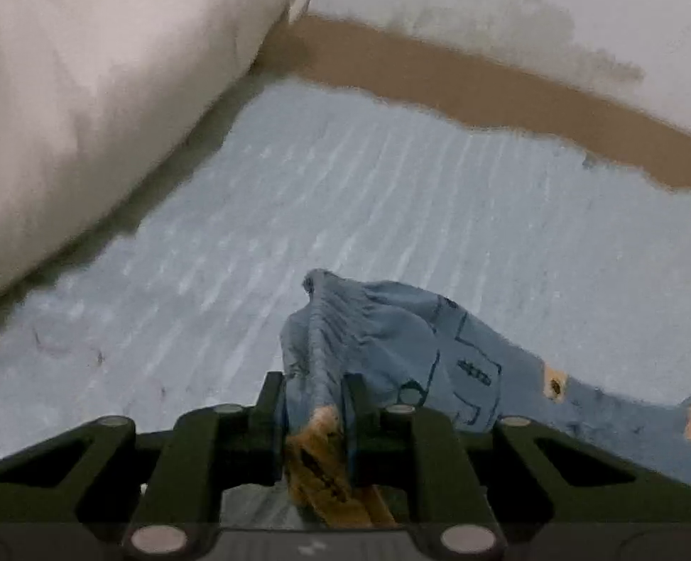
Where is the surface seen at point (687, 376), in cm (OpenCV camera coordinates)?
(23.5, 6.8, 30.2)

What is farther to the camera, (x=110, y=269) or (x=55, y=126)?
(x=110, y=269)

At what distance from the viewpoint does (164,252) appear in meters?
0.324

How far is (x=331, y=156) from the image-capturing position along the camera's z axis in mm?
469

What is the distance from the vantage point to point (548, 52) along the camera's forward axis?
1.191 m

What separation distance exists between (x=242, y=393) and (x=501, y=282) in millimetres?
200

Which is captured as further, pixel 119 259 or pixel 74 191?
pixel 119 259

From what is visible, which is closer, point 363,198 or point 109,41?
point 109,41

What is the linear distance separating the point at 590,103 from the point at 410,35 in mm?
509

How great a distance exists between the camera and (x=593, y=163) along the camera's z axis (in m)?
0.581

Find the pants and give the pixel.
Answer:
(374, 329)

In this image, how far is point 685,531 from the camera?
5.4cm

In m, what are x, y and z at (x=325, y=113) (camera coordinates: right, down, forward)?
(-0.021, -0.181, 0.551)

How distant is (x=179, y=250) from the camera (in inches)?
12.92

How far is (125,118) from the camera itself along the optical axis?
289 mm

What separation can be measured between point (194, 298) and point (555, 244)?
288 mm

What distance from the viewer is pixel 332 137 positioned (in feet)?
1.652

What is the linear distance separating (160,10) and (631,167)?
759mm
